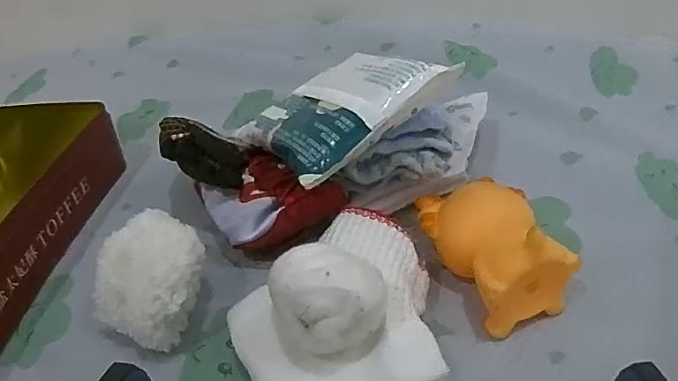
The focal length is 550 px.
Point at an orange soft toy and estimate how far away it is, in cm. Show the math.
Position in the image: (485, 233)
Edge pixels: (463, 186), (545, 313)
Size in the image = √((545 - 463)² + (313 - 186)²) = 151 px
Actual size ≈ 7.1 cm
Depth = focal length × actual size / size in the image = 550 × 7.1 / 151 = 25.9 cm
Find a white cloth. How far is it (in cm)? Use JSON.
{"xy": [334, 344], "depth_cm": 19.4}
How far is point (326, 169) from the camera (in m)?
0.233
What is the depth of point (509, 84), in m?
0.407
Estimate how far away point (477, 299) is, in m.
0.257
